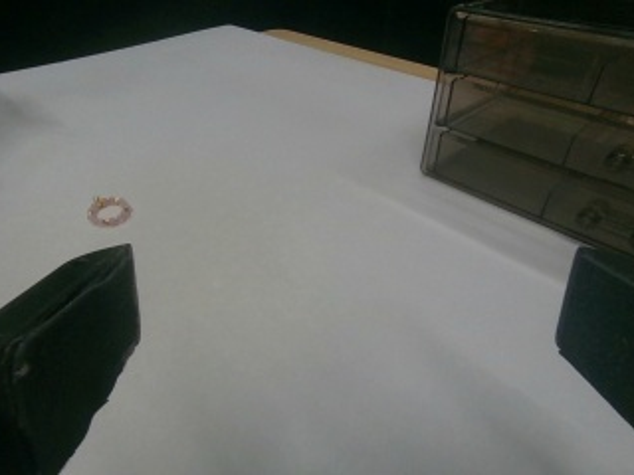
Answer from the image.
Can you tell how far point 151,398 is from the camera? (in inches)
Roughly 6.6 inches from the viewpoint.
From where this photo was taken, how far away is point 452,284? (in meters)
It's about 0.216 meters away.
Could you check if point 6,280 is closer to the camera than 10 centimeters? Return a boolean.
false
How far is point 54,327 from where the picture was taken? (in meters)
Depth: 0.059 meters.
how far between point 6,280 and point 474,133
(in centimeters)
Around 27.1 centimeters.
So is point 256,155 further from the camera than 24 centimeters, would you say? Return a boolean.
true
